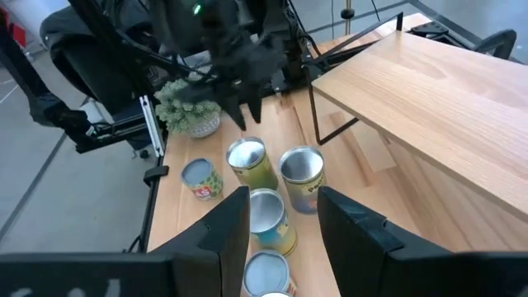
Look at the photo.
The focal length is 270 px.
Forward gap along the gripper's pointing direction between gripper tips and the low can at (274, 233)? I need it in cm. 19.8 centimetres
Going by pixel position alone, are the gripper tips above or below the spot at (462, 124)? below
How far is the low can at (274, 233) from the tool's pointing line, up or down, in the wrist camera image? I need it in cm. down: 17.4 centimetres
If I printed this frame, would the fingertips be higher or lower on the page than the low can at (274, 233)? higher
